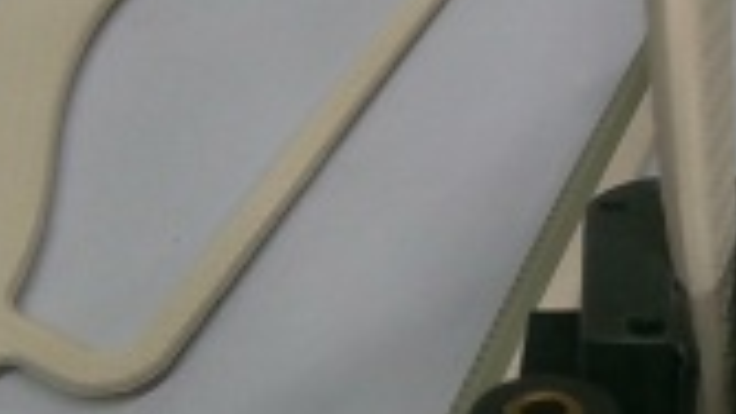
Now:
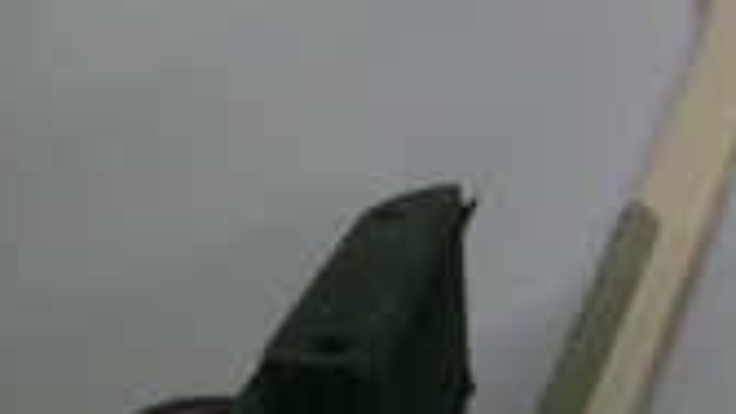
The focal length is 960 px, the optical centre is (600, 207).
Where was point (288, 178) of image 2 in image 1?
out of view
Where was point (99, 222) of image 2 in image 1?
out of view
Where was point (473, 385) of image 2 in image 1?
out of view
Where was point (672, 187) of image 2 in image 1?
out of view
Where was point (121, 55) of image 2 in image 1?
out of view
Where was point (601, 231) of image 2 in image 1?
out of view
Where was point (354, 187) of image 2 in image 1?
out of view
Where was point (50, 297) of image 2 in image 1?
out of view
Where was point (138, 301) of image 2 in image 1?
out of view
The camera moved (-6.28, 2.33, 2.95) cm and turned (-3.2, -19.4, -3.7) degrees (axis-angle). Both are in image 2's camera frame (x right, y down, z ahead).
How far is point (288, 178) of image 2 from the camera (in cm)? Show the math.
Same point in image 1: out of view, so can't triangulate
Depth by eye ≈ 13.6 cm
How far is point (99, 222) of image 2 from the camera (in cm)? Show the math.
Same point in image 1: out of view, so can't triangulate
Depth by eye ≈ 13.3 cm
